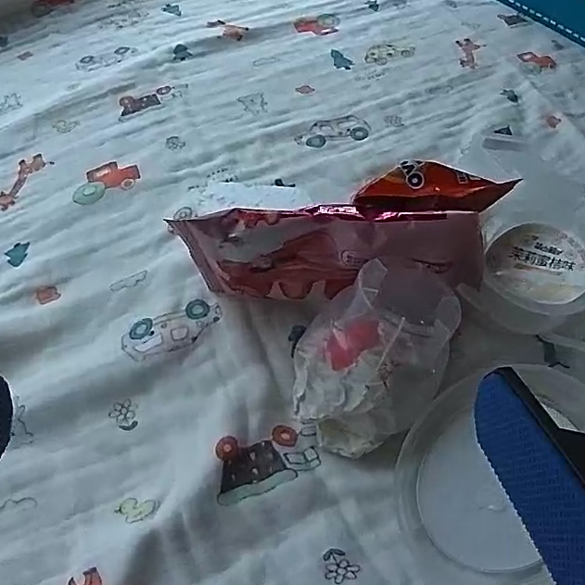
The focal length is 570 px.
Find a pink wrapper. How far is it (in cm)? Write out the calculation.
Location: (257, 254)
Opposite edges: (192, 256), (481, 247)
Apparent span = sqrt((481 - 192)^2 + (256 - 247)^2) = 289 px
Physical span ≈ 12.6 cm
Distance = focal length * physical span / apparent span = 570 * 12.6 / 289 = 24.9 cm
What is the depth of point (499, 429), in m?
0.098
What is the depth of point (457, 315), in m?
0.211
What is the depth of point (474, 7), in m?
0.523
